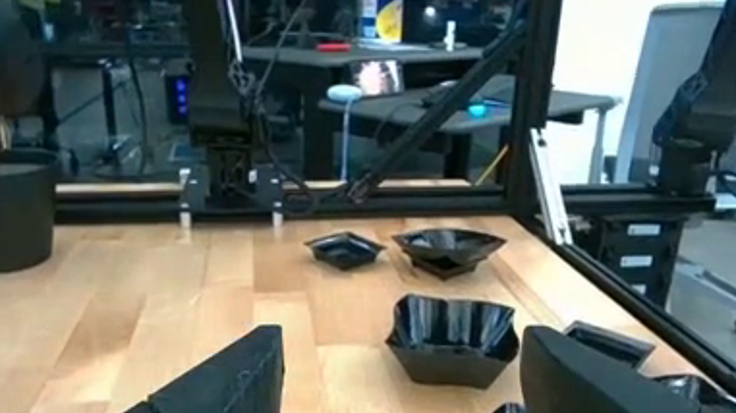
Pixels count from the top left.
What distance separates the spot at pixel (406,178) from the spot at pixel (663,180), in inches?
roughly 13.6 in
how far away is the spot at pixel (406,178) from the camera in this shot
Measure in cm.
Somewhere near 92.2 cm.
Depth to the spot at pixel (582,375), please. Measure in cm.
I'd say 8.4 cm.
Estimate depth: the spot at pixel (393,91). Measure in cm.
145.2 cm, roughly.
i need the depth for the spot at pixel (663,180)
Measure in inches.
It's roughly 33.1 in from the lens.
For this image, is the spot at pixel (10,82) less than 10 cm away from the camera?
No
